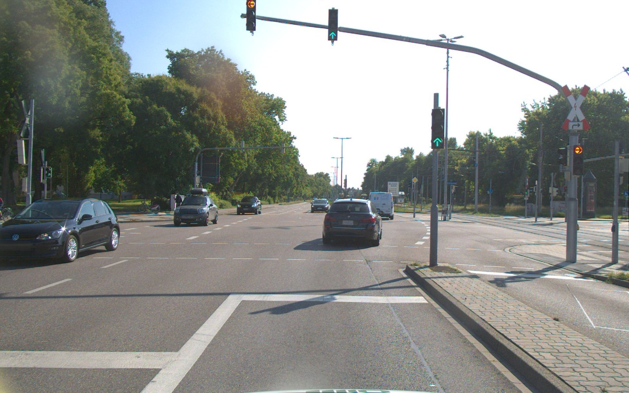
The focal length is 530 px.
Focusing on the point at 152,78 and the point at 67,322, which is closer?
the point at 67,322

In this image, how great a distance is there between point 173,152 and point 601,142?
62.5 meters

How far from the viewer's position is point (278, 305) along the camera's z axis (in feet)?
24.5

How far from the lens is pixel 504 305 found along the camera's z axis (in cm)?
700

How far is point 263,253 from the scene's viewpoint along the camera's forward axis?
46.3 ft

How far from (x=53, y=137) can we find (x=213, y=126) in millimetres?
12865

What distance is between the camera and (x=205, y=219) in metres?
28.3

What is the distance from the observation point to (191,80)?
54.0 metres

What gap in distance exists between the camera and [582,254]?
1705 centimetres

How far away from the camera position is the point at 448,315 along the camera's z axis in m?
6.92

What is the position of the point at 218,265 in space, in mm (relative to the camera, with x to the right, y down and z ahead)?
(-2214, 1501, 11539)

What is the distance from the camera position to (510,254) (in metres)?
15.7

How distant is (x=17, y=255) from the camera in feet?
40.5

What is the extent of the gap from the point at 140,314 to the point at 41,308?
155 centimetres

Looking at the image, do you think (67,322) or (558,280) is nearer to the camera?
(67,322)

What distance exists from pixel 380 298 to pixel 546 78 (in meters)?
10.0

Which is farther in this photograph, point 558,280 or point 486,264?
point 486,264

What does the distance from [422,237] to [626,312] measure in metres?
14.1

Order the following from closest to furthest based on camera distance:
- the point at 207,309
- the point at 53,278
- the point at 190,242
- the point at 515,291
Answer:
the point at 207,309
the point at 515,291
the point at 53,278
the point at 190,242

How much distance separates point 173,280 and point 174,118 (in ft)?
126

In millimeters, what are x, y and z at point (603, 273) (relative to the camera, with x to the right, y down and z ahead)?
(6359, 1721, 11852)

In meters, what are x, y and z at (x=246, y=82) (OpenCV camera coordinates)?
(-7.87, -11.43, 57.29)

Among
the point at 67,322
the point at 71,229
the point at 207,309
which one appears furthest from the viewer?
the point at 71,229
